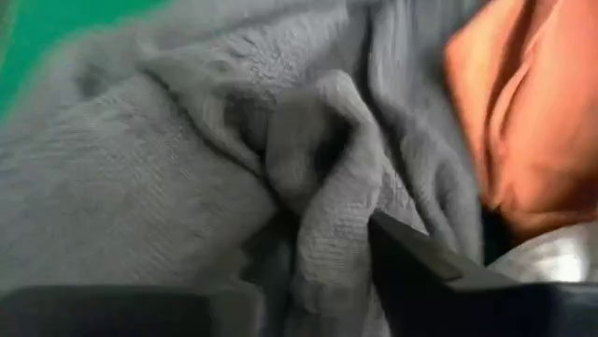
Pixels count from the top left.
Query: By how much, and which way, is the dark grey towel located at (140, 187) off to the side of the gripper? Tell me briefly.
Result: Around 64 mm to the left.
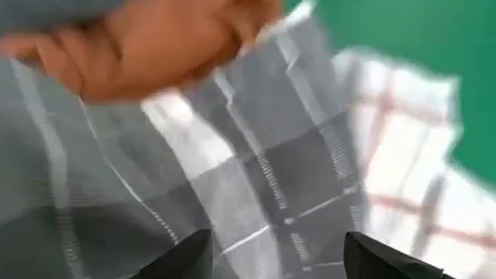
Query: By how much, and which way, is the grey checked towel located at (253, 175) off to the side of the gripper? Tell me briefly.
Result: Around 8 mm to the left.
